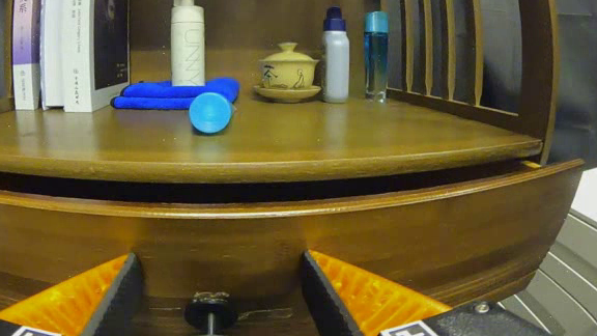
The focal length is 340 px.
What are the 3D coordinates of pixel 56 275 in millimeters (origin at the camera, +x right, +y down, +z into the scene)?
(-113, 68, 130)

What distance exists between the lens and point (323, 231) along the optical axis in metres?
0.153

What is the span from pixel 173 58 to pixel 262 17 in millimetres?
180

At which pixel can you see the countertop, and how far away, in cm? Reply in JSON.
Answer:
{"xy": [41, 143], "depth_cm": 18.6}

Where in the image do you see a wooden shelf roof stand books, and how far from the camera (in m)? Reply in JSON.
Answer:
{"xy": [73, 16], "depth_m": 0.264}

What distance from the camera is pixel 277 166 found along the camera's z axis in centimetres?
18.5

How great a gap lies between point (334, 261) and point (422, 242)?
0.057 m

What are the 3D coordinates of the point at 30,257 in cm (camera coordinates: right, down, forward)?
(-12.6, 5.9, 12.4)

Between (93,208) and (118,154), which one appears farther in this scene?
(118,154)

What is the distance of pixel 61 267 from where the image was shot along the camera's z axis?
0.130 metres

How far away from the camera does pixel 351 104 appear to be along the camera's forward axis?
427mm

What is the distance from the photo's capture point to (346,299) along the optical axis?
0.386ft

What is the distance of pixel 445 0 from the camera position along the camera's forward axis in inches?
12.74

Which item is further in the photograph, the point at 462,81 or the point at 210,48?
the point at 210,48

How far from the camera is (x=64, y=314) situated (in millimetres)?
85

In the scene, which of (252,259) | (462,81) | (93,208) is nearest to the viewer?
(93,208)

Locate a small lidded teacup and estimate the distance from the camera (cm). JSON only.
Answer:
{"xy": [288, 73], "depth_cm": 39.7}

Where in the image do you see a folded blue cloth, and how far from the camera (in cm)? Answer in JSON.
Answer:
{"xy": [166, 93], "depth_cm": 34.7}

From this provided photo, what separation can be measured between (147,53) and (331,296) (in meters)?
0.481

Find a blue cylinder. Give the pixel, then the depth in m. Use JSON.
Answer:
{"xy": [210, 112], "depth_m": 0.238}

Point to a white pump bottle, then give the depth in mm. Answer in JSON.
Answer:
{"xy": [188, 31], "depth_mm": 360}

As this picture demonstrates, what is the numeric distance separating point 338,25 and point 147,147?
1.037 ft

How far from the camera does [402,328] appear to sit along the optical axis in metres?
0.083
